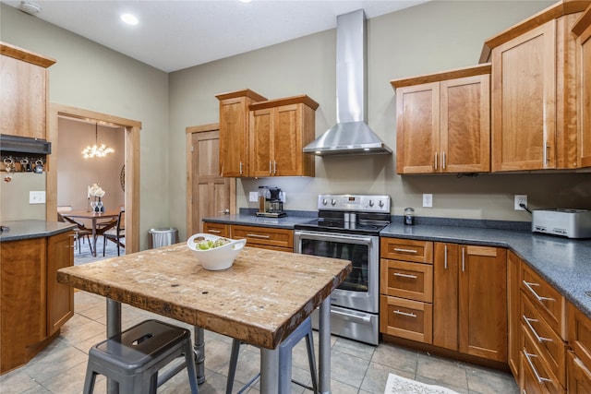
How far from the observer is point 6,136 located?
2.20 meters

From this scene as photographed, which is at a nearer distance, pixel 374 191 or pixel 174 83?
pixel 374 191

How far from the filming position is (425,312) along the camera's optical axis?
85.8 inches

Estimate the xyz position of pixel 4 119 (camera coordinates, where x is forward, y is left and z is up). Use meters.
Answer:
(2.27, 2.33, 0.62)

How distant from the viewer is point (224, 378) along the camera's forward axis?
1.94 meters

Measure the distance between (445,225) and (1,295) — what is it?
352 cm

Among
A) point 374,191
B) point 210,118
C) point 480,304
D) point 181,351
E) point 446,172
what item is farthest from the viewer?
point 210,118

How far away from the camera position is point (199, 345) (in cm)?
190

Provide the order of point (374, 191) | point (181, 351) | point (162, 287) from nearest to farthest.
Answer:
1. point (162, 287)
2. point (181, 351)
3. point (374, 191)

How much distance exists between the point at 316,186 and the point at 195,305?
2486 millimetres

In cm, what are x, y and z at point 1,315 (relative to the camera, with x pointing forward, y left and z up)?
(194, 201, -81)

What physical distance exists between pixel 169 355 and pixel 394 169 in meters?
2.46

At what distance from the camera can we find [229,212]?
154 inches

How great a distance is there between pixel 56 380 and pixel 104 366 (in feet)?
3.99

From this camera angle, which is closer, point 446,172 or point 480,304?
point 480,304

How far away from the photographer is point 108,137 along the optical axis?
306 inches

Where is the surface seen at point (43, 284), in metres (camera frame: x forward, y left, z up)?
(2.15, 1.91, -0.66)

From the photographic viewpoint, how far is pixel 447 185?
8.77 feet

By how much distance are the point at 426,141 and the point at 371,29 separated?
146 centimetres

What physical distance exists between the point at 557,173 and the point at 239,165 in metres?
2.95

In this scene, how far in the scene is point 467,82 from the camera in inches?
89.0

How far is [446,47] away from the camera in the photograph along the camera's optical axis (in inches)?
106
